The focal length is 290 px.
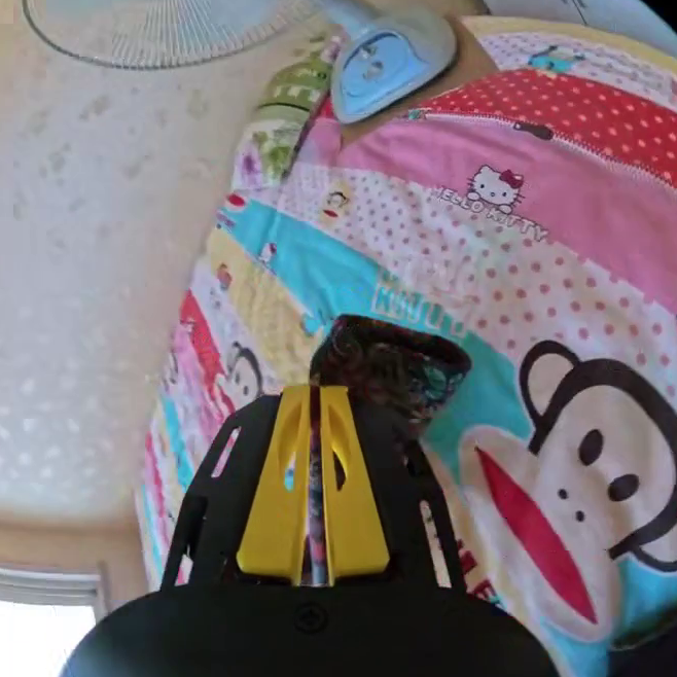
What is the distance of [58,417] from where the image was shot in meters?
0.718

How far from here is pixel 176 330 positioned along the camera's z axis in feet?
2.767

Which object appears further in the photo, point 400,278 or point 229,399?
point 229,399

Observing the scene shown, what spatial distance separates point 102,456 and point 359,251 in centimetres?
133.3

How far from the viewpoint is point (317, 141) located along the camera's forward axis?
46.8 cm

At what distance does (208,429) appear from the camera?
573 mm

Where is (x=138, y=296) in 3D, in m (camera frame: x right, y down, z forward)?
(-0.598, -0.151, 0.744)

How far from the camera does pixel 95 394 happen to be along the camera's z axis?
30.85 inches

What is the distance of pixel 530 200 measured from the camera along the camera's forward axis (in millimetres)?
200

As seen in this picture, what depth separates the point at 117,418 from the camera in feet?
2.883

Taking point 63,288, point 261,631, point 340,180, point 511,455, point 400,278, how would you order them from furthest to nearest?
point 63,288 > point 340,180 > point 400,278 > point 511,455 > point 261,631

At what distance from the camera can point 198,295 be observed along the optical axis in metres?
0.738

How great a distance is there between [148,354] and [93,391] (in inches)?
10.41

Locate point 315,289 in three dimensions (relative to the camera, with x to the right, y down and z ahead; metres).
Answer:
(-0.031, -0.066, 0.389)

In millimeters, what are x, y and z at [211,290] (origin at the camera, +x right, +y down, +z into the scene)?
(-312, -128, 674)

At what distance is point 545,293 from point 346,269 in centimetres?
22.3

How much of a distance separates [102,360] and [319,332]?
0.853 meters

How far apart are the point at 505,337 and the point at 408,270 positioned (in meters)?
0.117

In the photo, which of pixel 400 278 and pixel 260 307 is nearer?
pixel 400 278

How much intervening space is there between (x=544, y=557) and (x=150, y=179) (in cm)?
98.6

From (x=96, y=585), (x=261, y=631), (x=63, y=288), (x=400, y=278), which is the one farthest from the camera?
(x=96, y=585)

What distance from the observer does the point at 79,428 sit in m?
0.792

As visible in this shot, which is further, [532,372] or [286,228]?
[286,228]
